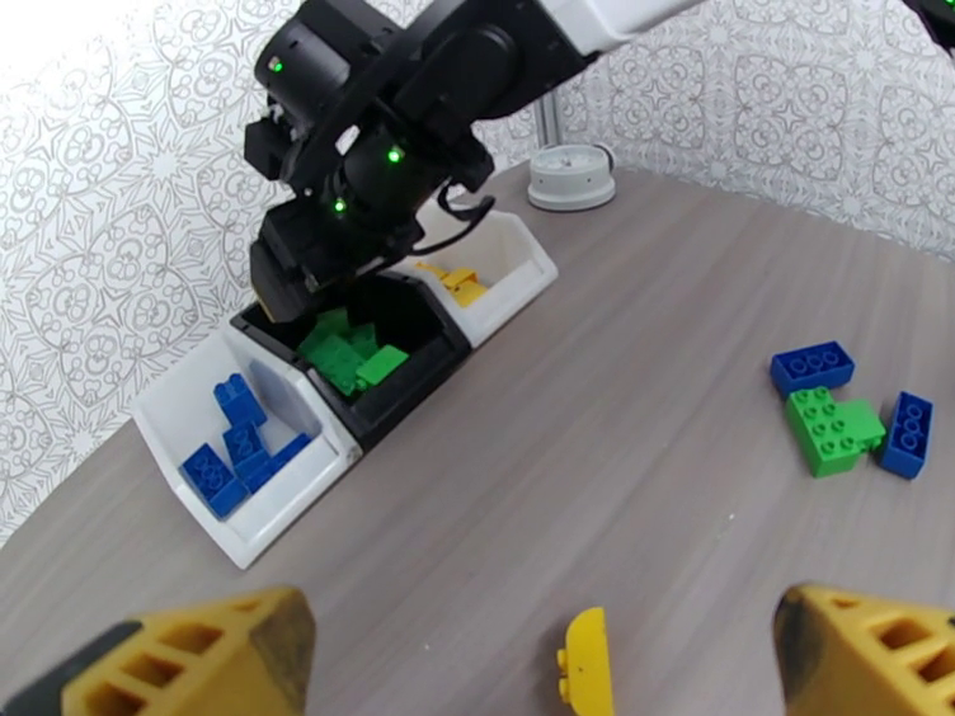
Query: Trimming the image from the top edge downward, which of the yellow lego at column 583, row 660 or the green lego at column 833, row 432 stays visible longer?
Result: the yellow lego
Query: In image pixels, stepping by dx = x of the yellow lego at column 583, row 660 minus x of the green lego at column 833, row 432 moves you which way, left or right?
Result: left
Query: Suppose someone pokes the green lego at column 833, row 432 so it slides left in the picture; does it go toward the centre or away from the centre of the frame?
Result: toward the centre
